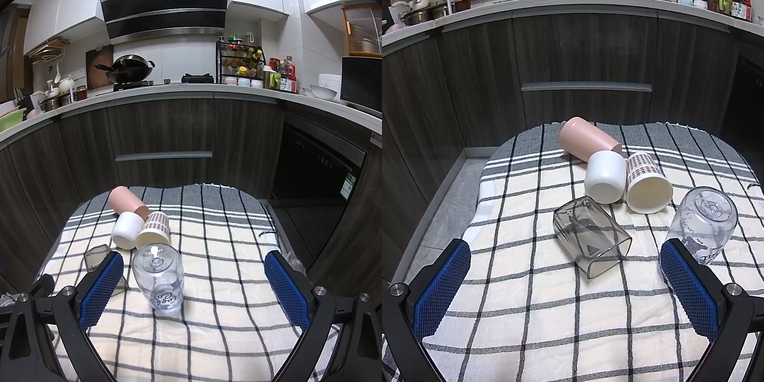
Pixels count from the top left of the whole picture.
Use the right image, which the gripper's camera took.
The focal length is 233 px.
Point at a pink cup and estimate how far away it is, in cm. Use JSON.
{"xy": [587, 141], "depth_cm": 41.7}
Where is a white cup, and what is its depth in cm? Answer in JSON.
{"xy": [605, 177], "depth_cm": 34.2}
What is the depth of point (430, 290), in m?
0.067
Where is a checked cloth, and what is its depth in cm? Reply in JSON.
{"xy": [568, 315], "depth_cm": 23.8}
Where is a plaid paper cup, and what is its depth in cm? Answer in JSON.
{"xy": [646, 182], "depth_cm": 32.5}
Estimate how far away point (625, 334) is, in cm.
21.4
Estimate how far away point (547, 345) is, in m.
0.209
